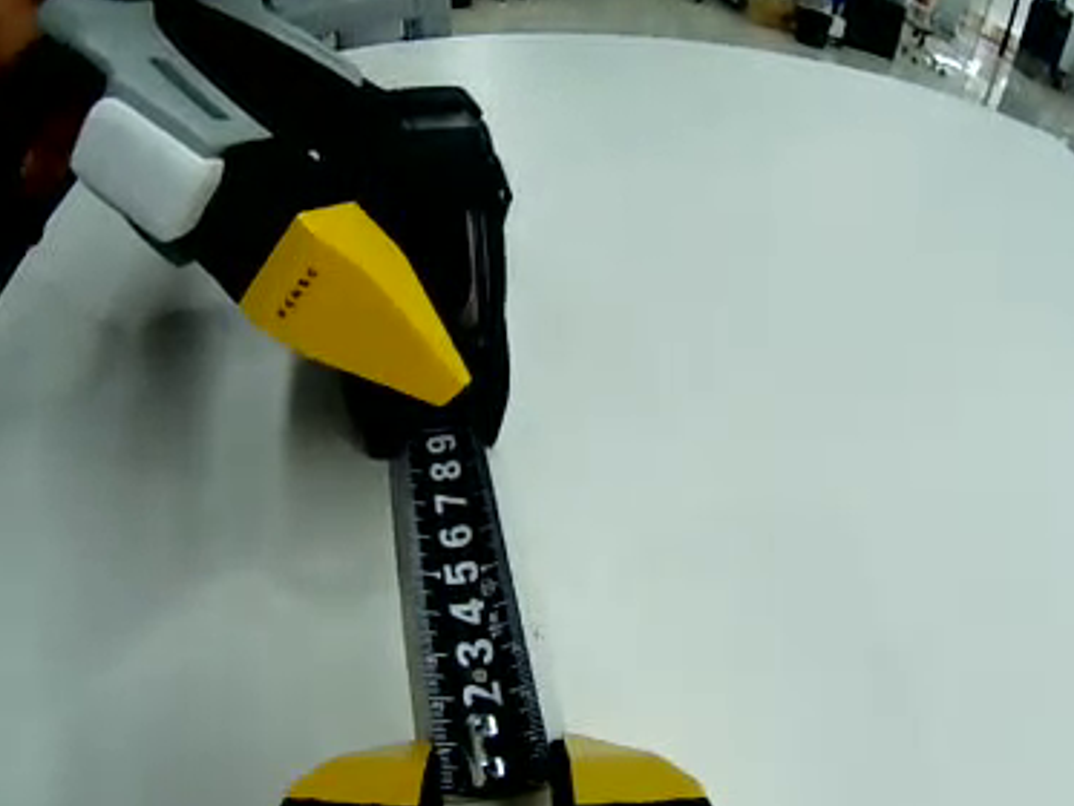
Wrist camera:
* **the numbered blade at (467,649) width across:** 0.024m
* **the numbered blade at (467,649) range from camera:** 0.126m
